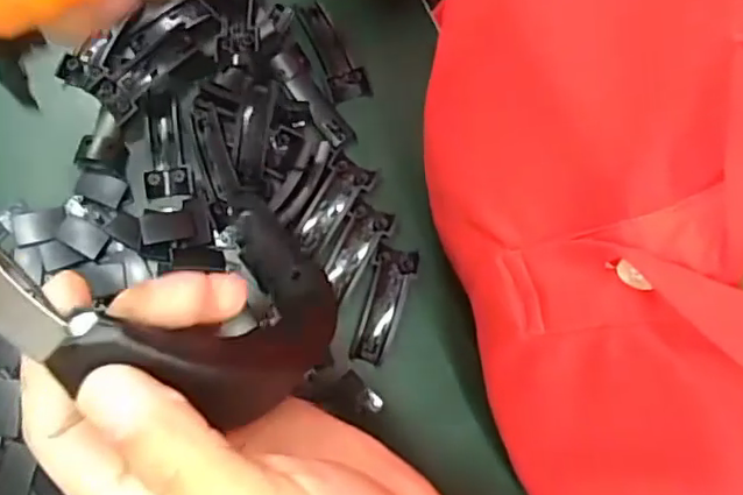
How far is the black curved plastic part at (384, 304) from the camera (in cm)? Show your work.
Opposite edges: (399, 249), (368, 363)
Actual size ≈ 5.9 cm
Size in the image = √((399 − 368)² + (363 − 249)²) = 118 px
Focal length ≈ 700 px
Depth = focal length × actual size ÷ size in the image = 700 × 5.9 ÷ 118 = 35.0 cm
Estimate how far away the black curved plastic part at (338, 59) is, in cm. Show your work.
Opposite edges: (313, 3), (354, 98)
Actual size ≈ 5.8 cm
Size in the image = √((354 − 313)² + (98 − 3)²) = 103 px
Depth = focal length × actual size ÷ size in the image = 700 × 5.8 ÷ 103 = 39.4 cm
